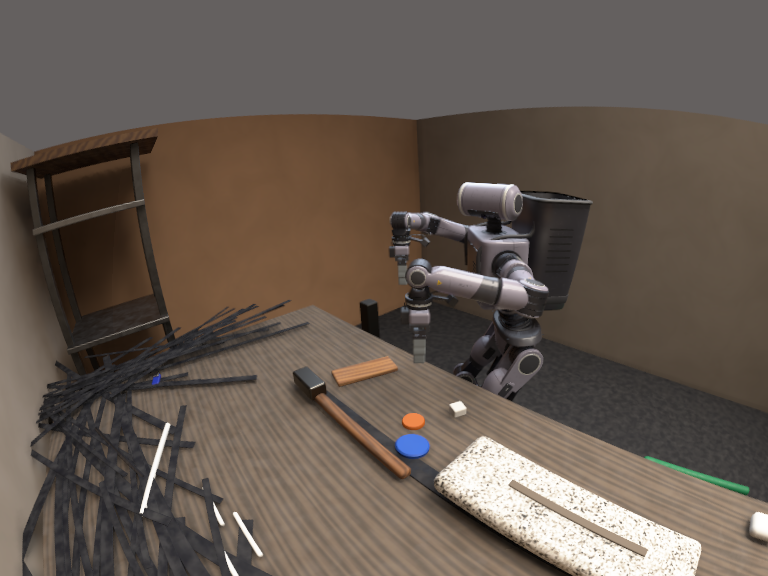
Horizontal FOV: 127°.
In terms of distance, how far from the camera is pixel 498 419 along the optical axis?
0.91 meters

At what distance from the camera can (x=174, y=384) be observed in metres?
1.09

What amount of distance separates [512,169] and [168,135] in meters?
2.63

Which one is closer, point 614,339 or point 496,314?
point 496,314

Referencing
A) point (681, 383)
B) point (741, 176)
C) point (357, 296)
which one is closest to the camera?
point (741, 176)

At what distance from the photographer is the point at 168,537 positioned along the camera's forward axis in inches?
20.35

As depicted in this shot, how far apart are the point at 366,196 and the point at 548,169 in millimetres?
1599

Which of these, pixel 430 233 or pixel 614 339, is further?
pixel 614 339

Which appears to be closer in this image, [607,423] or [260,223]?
[607,423]

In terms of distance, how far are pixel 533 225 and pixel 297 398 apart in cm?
100.5

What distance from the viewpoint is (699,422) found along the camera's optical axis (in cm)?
149.2

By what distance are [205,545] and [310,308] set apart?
1.32 m

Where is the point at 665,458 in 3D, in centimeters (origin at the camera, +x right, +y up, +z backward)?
(161.2, -97.6, -134.3)

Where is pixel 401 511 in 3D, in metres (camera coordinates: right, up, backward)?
(0.038, -0.489, -0.647)

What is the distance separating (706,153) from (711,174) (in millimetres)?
141

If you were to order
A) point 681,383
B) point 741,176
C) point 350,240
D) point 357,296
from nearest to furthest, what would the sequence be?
point 741,176 < point 681,383 < point 350,240 < point 357,296

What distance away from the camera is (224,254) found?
2325mm

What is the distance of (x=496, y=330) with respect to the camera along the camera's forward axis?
1427mm

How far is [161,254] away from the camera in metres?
2.01

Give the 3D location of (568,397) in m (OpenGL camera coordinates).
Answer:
(1.253, -0.744, -2.040)

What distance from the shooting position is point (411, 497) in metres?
0.68

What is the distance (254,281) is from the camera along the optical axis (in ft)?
8.32

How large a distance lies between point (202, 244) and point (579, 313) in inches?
115.67
